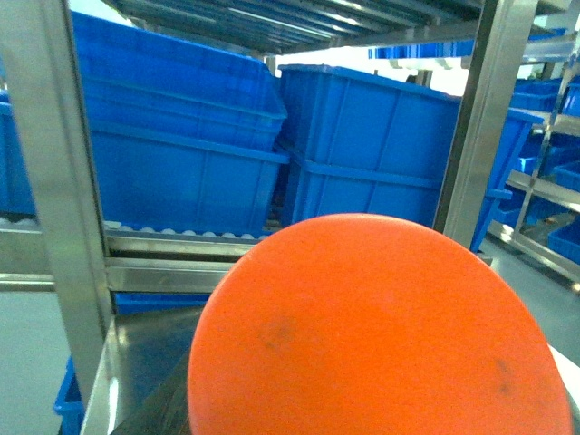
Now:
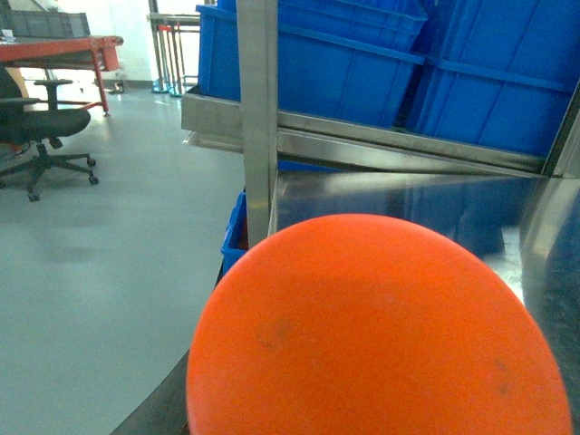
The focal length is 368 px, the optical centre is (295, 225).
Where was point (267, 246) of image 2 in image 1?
moved
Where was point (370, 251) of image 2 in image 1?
moved
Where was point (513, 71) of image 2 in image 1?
[382, 170]
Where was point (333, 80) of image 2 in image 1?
[183, 185]
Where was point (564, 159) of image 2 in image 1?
hidden
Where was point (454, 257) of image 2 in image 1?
on the gripper
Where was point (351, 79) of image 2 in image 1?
[206, 183]
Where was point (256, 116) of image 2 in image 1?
[68, 254]
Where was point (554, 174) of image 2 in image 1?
hidden
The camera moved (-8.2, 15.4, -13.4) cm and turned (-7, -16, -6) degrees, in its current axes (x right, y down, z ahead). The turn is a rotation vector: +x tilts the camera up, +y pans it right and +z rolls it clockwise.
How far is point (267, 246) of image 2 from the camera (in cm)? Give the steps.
Match in image 1: it moved, so can't triangulate
Estimated depth ≈ 7.5 cm
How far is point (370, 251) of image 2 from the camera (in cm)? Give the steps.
Match in image 1: it moved, so can't triangulate
Estimated depth ≈ 7.2 cm
